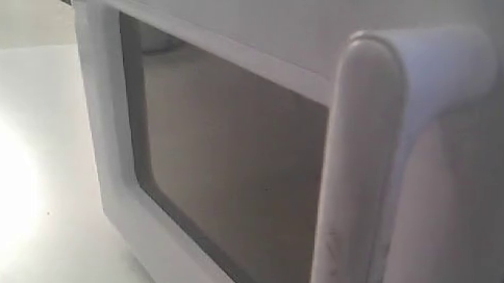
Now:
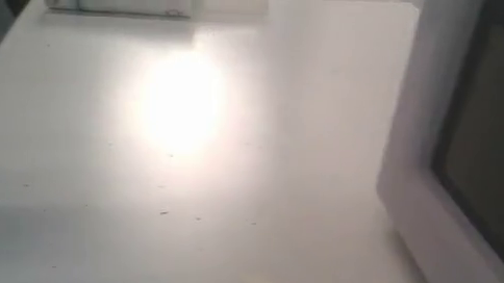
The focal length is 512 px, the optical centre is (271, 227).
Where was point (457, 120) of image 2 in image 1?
[144, 131]
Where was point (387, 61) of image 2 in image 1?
hidden
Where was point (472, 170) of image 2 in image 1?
[165, 174]
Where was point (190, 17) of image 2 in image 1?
out of view
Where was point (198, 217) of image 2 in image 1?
out of view
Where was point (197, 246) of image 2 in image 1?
out of view
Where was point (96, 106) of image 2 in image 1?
out of view
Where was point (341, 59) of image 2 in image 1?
[73, 99]
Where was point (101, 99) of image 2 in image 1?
out of view
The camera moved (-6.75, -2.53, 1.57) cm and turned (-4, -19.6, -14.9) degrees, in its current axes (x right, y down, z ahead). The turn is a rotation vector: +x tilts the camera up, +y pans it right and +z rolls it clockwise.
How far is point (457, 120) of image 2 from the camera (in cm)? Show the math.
Match in image 1: (144, 131)
Lens distortion: small
With the camera's turn undone = (144, 131) rotated by (4, 19.6, 14.9) degrees = (353, 89)
Disparity in x = 353 - 457 = -104 px
Pixels from centre = 353 - 271 = 82 px
Depth = (focal length · move right - pixels from centre · move ahead) / disparity = (512 · (-6.75) - 82 · 1.57) / (-104) = (-3456 - 128.74) / (-104) = -3584.74 / (-104) = 34.5 cm
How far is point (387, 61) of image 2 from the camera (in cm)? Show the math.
Match in image 1: hidden, so can't triangulate
Depth ≈ 80.5 cm
